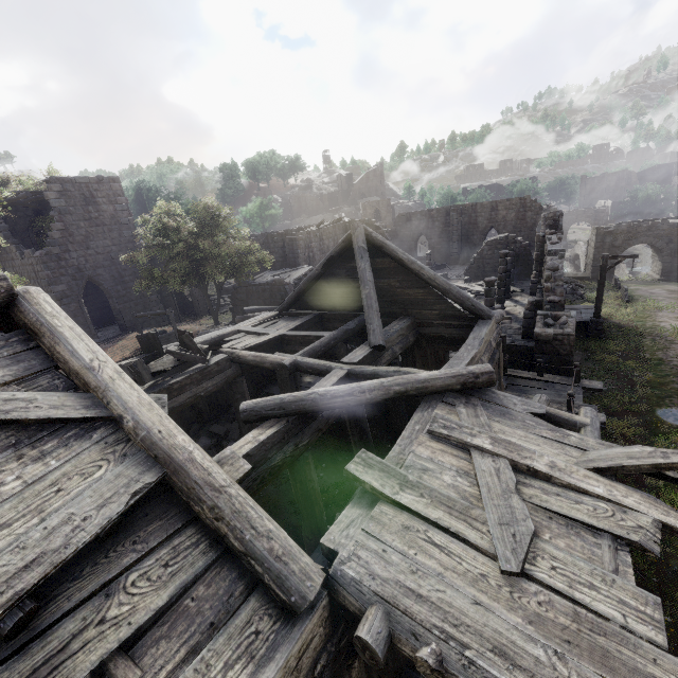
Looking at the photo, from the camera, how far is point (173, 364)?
29.4ft

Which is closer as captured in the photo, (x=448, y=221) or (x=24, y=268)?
(x=24, y=268)

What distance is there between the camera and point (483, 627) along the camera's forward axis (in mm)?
3047

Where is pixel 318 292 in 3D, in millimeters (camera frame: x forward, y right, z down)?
(13617, -830, -1851)

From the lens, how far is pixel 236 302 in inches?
867

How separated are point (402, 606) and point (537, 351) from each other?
13.4m

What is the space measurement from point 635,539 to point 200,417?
1211 cm

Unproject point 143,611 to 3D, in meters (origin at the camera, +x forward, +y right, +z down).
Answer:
(2.77, -1.60, 2.23)

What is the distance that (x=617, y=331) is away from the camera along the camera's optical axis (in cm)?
2016

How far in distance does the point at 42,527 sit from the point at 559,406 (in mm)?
12534

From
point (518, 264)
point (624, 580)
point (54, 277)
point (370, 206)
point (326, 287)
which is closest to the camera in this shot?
point (624, 580)

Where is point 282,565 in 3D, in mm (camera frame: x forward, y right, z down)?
(3186, -533, 2125)

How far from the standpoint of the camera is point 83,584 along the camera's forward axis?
280 cm

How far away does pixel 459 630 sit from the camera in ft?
9.90

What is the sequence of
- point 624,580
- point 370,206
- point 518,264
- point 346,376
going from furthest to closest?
point 370,206
point 518,264
point 346,376
point 624,580

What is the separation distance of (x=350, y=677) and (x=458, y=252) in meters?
43.1

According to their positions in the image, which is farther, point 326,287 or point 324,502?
point 326,287

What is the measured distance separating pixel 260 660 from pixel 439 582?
1.76 m

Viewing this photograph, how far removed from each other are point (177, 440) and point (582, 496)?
4.98 meters

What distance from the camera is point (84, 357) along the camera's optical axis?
4.03 meters

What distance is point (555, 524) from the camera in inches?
157

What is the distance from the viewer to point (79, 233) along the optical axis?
20.6 m

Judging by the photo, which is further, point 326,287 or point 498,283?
point 498,283
